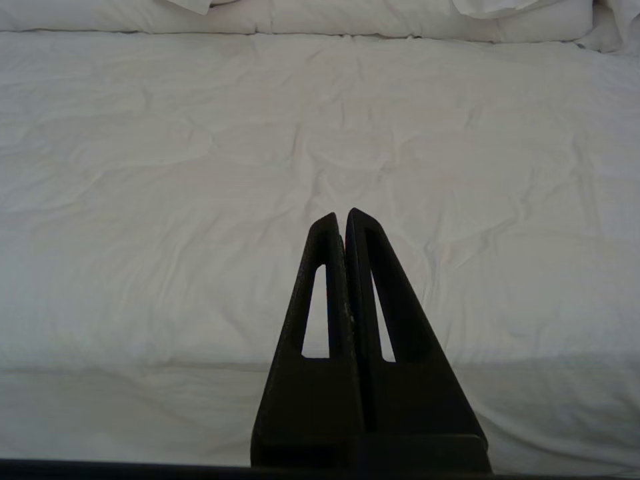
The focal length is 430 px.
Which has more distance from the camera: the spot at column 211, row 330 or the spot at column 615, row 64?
The spot at column 615, row 64.
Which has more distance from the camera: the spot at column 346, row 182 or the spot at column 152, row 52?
The spot at column 152, row 52.
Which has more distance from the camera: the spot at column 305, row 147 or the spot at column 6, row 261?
The spot at column 305, row 147.
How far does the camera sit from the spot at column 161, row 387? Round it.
44 cm.
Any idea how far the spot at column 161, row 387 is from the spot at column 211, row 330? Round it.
8 cm.
